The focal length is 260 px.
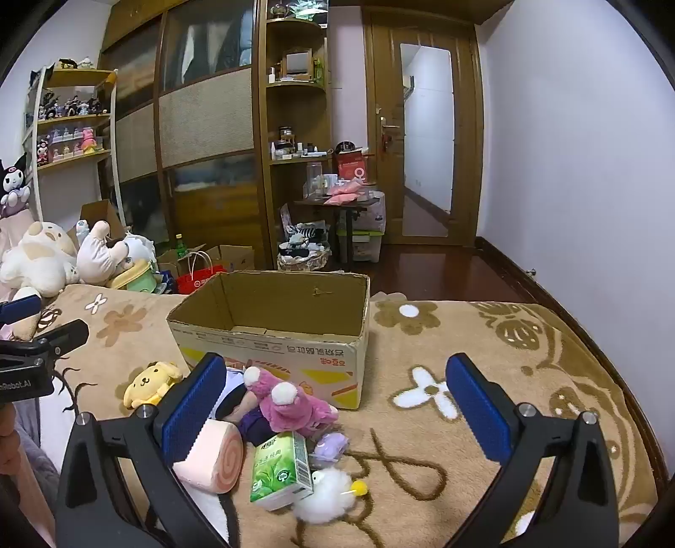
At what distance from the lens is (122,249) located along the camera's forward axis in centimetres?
74.0

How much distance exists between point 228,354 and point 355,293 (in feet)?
0.63

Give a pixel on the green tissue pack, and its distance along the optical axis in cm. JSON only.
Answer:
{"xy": [281, 472], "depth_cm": 16.7}

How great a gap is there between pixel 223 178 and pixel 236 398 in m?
1.44

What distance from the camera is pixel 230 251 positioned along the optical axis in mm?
1335

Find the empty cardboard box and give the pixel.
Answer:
[270, 333]

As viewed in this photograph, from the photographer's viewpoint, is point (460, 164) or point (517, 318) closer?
point (517, 318)

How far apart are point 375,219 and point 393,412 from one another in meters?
1.38

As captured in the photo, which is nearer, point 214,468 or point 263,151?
point 214,468

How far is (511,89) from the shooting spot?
1.09 meters

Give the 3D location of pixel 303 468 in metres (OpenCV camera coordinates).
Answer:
(-0.028, 0.162, 0.180)

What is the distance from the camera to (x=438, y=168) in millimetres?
1768

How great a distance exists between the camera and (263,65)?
3.155 feet

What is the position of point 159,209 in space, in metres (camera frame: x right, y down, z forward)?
(-1.230, -0.489, 1.462)

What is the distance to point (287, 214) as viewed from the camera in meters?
1.53

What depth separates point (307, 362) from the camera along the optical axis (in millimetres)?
256

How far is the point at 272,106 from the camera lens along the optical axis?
3.770 ft

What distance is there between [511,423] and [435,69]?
2.23 meters

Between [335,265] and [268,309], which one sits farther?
[335,265]
